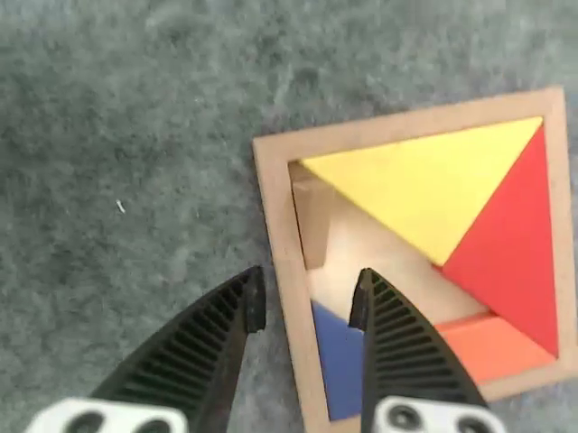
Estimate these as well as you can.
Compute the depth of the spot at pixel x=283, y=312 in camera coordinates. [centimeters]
15.2 centimeters
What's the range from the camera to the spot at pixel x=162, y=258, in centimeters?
14.7 centimeters
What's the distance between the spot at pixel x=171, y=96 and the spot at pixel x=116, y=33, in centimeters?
2.6 centimeters
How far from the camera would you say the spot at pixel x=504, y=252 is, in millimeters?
160 millimeters
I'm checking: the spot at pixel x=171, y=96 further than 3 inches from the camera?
yes
